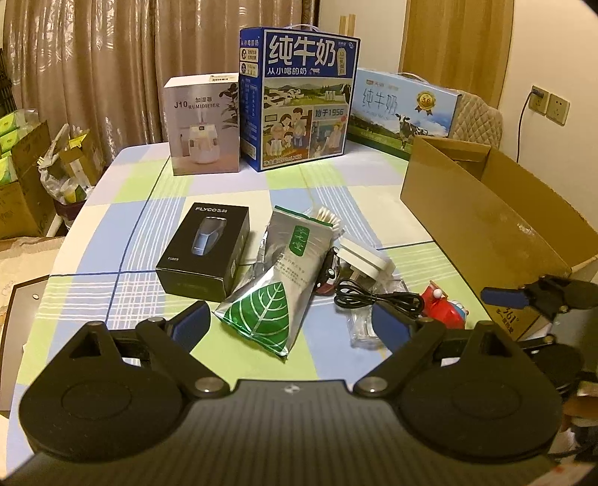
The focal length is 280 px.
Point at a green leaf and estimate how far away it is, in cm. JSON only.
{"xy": [278, 289], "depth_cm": 27.1}
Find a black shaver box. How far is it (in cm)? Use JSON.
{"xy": [205, 251], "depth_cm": 29.3}
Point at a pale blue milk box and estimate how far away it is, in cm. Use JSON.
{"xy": [404, 108], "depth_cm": 57.7}
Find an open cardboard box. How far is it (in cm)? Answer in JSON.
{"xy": [497, 221], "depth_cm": 26.5}
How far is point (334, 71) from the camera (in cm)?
47.7
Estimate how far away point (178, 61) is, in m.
1.15
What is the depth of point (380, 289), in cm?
27.7
